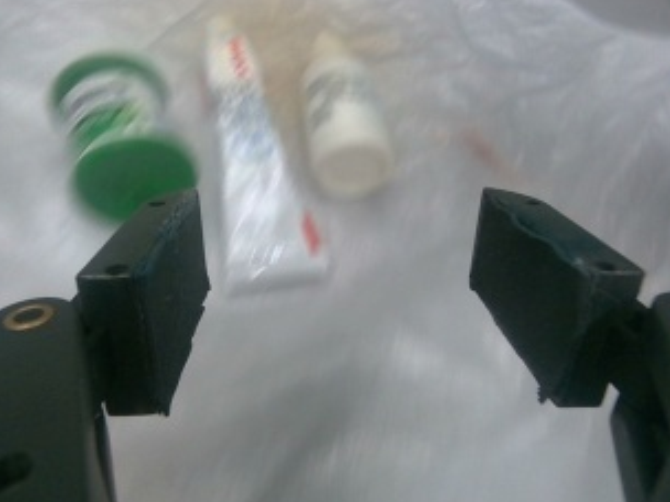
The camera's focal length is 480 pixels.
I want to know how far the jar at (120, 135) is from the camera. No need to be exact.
Maybe 141 millimeters.
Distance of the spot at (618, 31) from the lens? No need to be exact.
Its depth is about 268 millimeters.
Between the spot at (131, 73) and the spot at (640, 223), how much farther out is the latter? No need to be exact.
Approximately 36 millimeters.
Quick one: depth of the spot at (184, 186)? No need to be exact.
159 millimeters.
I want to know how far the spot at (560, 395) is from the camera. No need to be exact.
That's 84 millimeters.
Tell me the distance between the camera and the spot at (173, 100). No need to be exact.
About 198 millimeters from the camera.
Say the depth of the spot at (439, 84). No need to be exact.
It's roughly 231 millimeters from the lens.
